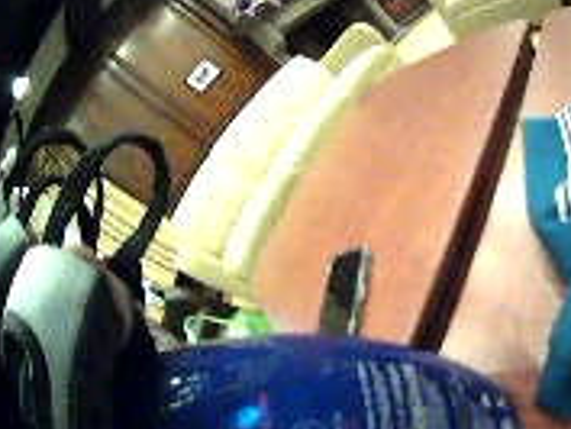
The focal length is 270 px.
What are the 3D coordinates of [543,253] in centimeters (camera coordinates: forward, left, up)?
(13.2, -19.5, -3.0)

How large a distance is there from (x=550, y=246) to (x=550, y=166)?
0.09m

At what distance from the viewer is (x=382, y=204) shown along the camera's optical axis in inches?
14.04

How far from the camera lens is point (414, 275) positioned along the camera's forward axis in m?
0.24

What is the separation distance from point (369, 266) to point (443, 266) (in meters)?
0.10

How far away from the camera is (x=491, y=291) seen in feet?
0.54

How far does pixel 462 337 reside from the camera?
0.17 metres

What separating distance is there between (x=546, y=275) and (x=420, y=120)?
1.145ft

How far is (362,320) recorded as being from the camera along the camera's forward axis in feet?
0.90

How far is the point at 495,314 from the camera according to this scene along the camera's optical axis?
151 mm

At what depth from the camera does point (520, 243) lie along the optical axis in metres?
0.16

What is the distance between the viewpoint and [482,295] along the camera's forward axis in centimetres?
17.1

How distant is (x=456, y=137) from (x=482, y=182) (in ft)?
0.30

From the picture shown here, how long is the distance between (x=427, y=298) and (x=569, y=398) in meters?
0.16

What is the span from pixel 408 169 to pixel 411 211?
8.5cm

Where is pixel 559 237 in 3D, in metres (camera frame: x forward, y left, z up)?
(0.113, -0.189, -0.015)

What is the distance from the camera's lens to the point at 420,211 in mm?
279

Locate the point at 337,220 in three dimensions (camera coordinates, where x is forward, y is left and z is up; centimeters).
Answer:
(45.1, -8.8, -1.1)
